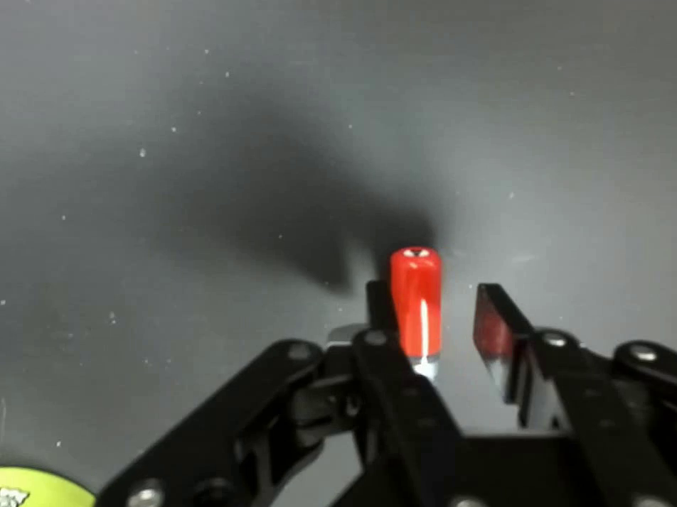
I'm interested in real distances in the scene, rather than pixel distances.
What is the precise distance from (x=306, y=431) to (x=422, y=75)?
123mm

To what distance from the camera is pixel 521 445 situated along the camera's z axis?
0.09 m

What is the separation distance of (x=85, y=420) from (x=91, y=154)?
0.321 feet

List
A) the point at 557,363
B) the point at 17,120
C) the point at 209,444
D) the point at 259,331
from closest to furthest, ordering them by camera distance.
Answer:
1. the point at 209,444
2. the point at 557,363
3. the point at 17,120
4. the point at 259,331

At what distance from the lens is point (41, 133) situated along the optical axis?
0.17 metres

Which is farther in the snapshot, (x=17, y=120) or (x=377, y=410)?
(x=17, y=120)

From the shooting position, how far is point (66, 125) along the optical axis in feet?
0.55

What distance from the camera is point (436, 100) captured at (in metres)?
0.18

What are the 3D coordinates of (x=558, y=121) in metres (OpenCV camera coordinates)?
(0.080, -0.048, 0.190)

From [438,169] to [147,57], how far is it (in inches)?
4.07

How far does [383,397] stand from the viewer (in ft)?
0.32

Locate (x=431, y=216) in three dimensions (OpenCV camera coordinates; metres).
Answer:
(0.034, -0.014, 0.192)

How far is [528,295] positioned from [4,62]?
198 millimetres

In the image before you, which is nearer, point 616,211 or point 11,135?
point 11,135

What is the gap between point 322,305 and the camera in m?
0.20

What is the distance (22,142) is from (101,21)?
0.04 m

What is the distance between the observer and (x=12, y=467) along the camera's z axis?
19.3cm

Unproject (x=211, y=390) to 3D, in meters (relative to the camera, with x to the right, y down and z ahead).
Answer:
(-0.048, 0.052, 0.198)

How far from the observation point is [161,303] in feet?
0.61

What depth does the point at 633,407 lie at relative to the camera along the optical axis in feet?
0.38

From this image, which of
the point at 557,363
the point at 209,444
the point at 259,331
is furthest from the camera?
the point at 259,331

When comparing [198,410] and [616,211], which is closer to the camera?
[198,410]
